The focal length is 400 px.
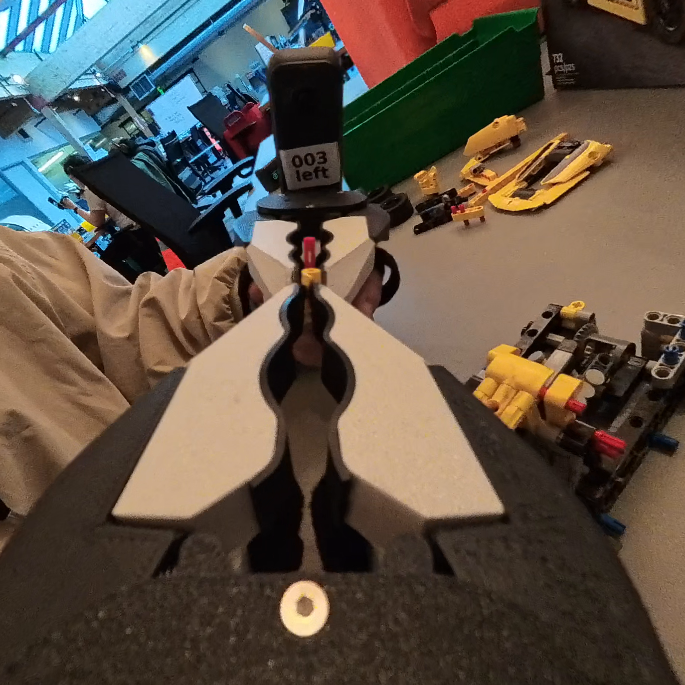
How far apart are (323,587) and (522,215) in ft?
1.324

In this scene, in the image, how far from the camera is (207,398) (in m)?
0.084

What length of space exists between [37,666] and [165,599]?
14mm

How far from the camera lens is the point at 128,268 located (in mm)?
3292

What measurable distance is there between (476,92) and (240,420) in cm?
59.8

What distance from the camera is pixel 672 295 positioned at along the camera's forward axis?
0.255 meters

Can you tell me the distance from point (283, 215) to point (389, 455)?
19.8 centimetres

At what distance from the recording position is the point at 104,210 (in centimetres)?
303.2

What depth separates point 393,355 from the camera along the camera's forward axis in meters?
0.100

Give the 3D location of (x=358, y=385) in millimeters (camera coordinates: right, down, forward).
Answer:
(3, 9, 91)

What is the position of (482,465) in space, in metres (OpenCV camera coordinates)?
(0.024, 0.022, 0.075)

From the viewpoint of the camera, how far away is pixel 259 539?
0.266 m

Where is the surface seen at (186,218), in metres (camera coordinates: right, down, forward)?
(-0.562, -0.445, 1.374)

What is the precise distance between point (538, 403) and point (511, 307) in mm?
147

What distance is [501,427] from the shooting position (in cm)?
8.3

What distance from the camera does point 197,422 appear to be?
0.079 metres

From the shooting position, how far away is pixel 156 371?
15.39 inches

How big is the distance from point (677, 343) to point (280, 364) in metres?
0.195
